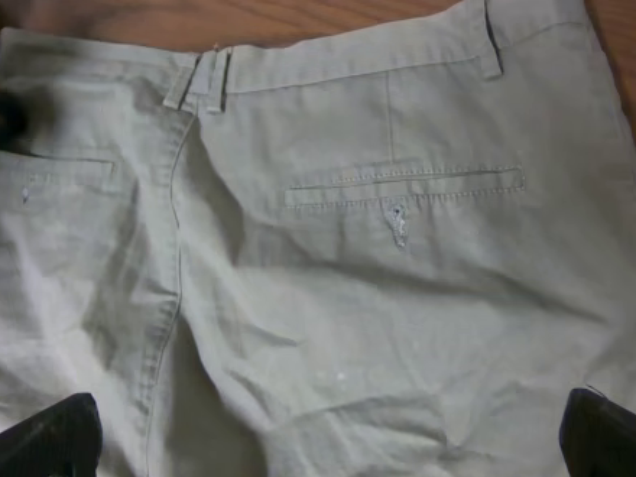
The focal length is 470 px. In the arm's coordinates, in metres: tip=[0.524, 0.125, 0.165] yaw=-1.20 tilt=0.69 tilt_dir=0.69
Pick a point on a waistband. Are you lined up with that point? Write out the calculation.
Waistband: pixel (448, 36)
Going straight down, the gripper lands at: (406, 387)
Error right in the image ≈ 0.033 m
Error up in the image ≈ 0.205 m
Image right, in the arm's axes = (cos(yaw), sin(yaw)) = (cos(-1.20), sin(-1.20)) = (0.362, -0.932)
Image up, in the arm's axes = (-sin(yaw), cos(yaw)) = (0.932, 0.362)
Move = error right * image right + error up * image up = 0.033 * (0.362, -0.932) + 0.205 * (0.932, 0.362) = (0.203, 0.043) m
Target = tip + move = (0.524, 0.125) + (0.203, 0.043) = (0.727, 0.168) m
Distance to move = sqrt(0.203^2 + 0.043^2) = 0.208 m
Lined up (within 0.02 m)? 0.208 >= 0.02, so no
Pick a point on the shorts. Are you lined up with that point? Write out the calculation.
Shorts: pixel (307, 243)
Going straight down, the gripper lands at: (406, 387)
Error right in the image ≈ -0.057 m
Error up in the image ≈ 0.083 m
Image right, in the arm's axes = (cos(yaw), sin(yaw)) = (cos(-1.20), sin(-1.20)) = (0.362, -0.932)
Image up, in the arm's axes = (-sin(yaw), cos(yaw)) = (0.932, 0.362)
Move = error right * image right + error up * image up = -0.057 * (0.362, -0.932) + 0.083 * (0.932, 0.362) = (0.057, 0.083) m
Target = tip + move = (0.524, 0.125) + (0.057, 0.083) = (0.581, 0.208) m
Distance to move = sqrt(0.057^2 + 0.083^2) = 0.101 m
Lined up (within 0.02 m)? 0.101 >= 0.02, so no
